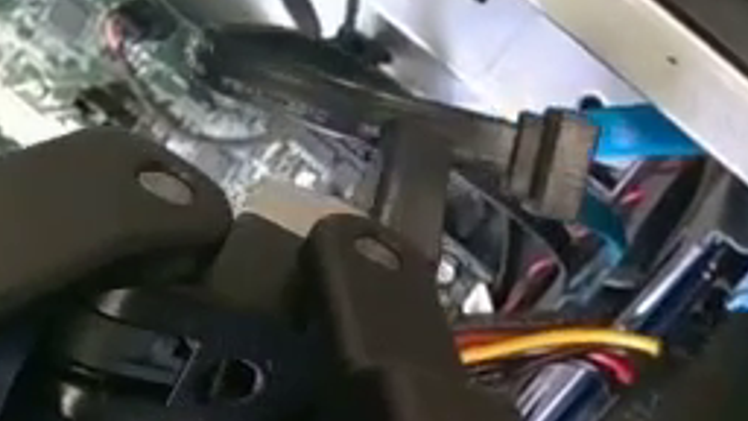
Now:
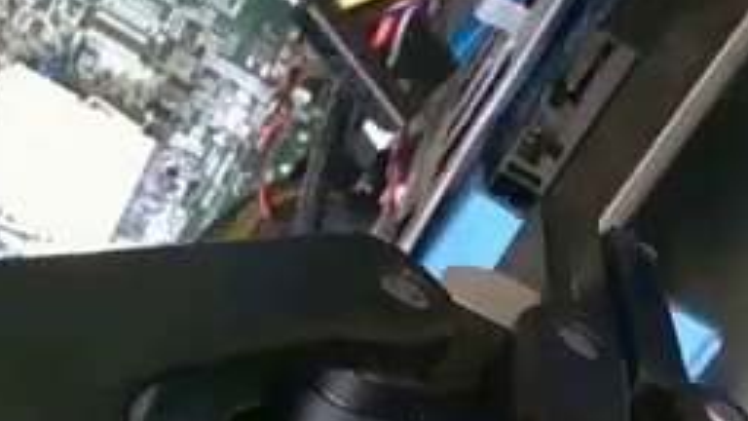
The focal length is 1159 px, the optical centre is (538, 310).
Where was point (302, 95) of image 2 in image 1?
hidden
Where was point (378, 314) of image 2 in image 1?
on the gripper
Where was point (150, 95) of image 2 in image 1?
hidden
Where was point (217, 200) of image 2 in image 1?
out of view
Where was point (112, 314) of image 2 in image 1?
on the gripper
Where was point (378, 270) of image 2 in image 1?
on the gripper
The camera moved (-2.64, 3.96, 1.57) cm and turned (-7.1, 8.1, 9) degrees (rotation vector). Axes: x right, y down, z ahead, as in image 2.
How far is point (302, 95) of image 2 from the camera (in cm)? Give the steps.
Match in image 1: hidden, so can't triangulate
Depth ≈ 31.7 cm
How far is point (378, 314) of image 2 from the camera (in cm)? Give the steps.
Match in image 1: it moves with the camera, so can't triangulate
Depth ≈ 10.6 cm
